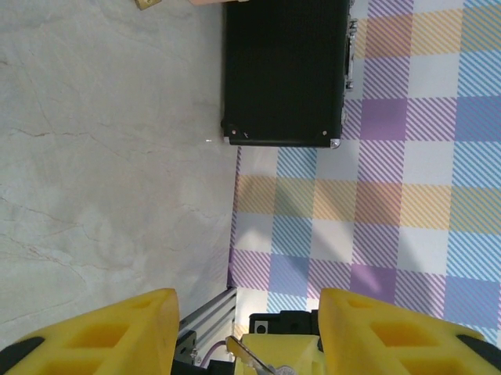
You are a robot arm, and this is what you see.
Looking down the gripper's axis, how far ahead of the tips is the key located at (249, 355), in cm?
1.2 centimetres
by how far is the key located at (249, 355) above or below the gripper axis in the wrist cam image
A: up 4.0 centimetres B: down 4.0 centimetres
B
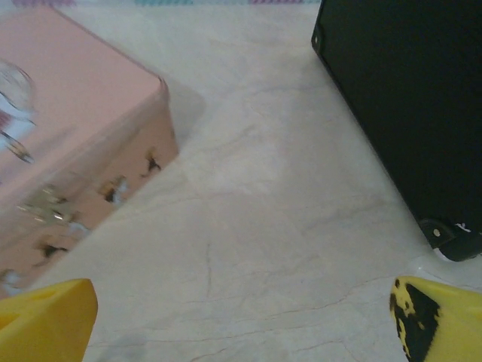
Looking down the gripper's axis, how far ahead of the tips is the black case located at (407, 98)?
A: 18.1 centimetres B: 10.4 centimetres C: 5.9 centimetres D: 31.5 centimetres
A
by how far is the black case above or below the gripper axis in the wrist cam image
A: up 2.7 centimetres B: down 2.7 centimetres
A
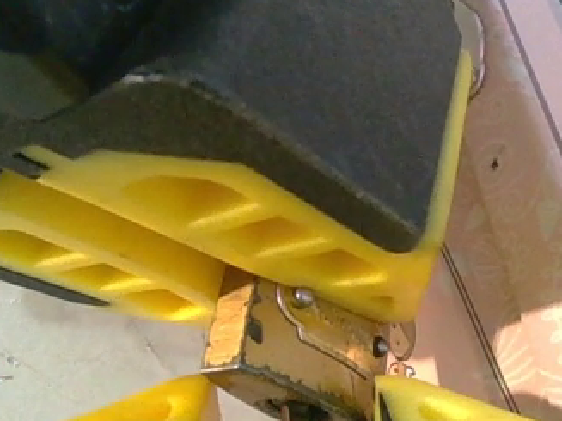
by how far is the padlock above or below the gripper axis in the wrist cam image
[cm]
up 1.1 centimetres
